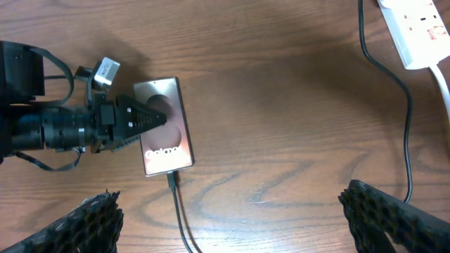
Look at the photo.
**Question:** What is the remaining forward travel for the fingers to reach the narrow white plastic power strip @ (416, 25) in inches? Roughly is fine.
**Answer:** 12

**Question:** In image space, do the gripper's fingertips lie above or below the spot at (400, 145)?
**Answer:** Below.

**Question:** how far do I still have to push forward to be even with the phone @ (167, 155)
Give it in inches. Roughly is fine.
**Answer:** 10

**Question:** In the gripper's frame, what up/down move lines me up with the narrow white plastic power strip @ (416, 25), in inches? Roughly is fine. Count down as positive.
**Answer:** -3

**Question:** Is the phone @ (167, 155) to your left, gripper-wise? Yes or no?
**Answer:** Yes.

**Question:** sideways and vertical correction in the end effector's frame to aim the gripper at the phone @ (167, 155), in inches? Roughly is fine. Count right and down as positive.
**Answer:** -4, 5

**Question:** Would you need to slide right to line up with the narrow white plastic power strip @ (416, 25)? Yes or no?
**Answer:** Yes.

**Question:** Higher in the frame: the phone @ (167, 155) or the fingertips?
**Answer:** The phone @ (167, 155).

